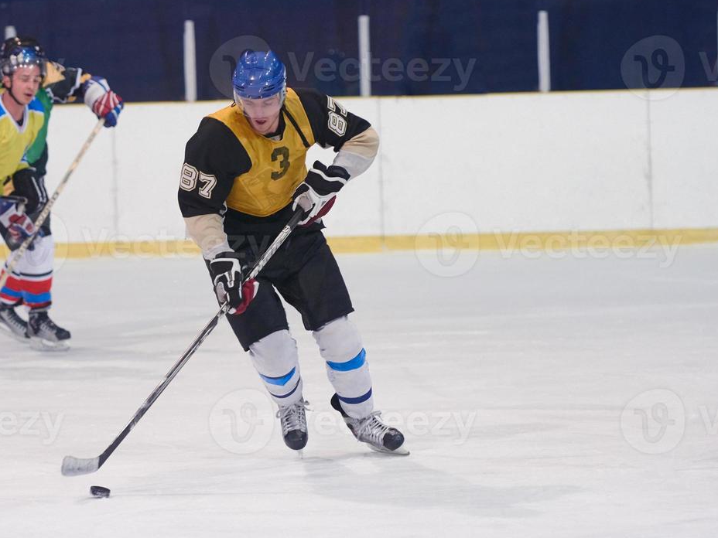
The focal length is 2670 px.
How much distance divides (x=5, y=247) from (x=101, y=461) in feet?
36.4

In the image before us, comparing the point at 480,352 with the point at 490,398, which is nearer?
the point at 490,398

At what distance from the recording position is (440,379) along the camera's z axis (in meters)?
8.56

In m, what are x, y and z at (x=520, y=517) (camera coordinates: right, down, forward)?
(0.32, 0.49, 5.30)

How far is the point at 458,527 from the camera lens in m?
5.17

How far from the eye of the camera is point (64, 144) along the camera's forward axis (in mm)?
17006

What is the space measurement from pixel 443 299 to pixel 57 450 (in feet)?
19.3

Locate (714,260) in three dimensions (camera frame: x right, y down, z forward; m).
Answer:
(1.99, -0.05, 15.04)

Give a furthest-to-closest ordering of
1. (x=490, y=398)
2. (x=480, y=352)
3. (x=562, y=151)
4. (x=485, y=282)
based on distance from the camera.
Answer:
1. (x=562, y=151)
2. (x=485, y=282)
3. (x=480, y=352)
4. (x=490, y=398)

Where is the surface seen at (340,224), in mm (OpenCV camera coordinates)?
(-114, -280, 16830)

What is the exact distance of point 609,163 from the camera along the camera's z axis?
16.6 m

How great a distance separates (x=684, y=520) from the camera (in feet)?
16.9

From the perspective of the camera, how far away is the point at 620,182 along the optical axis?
54.4ft

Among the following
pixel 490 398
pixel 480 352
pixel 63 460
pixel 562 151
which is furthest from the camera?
pixel 562 151

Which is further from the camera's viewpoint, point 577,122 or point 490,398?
point 577,122

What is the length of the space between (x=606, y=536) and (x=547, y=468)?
1.18 m

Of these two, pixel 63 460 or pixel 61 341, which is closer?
pixel 63 460

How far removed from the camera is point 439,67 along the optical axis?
60.4 feet

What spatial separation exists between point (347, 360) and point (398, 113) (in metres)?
10.4

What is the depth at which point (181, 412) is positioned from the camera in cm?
776

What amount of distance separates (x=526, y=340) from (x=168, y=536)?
196 inches

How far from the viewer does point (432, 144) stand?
16797 millimetres

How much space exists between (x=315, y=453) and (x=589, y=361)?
253 centimetres
